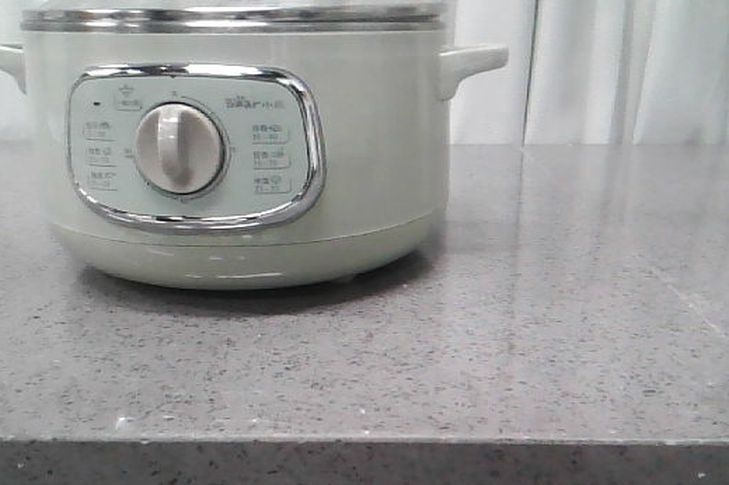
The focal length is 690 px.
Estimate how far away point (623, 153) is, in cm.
85.7
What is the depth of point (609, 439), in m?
0.251
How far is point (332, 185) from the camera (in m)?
0.334
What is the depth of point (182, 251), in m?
0.331
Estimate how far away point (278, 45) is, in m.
0.306
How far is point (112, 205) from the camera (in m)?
0.325
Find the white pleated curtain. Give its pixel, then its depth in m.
(575, 72), 0.811 m
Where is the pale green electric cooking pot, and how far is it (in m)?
(173, 160), 0.296 m
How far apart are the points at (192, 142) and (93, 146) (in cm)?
5.3
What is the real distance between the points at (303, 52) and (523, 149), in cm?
57.4
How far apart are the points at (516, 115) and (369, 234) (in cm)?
53.7
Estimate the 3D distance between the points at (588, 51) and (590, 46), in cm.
0.5
